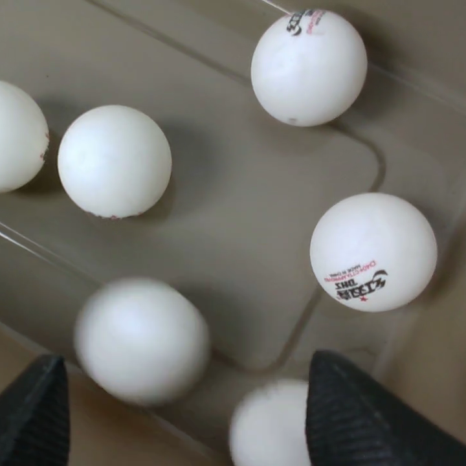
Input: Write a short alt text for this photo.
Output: White table tennis balls scattered in a greyish container, with dark gripper fingers at the bottom edge.
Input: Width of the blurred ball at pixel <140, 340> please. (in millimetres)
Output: 44
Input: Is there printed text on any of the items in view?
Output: Yes, there is printing on some of them.
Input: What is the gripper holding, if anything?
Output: Nothing visible
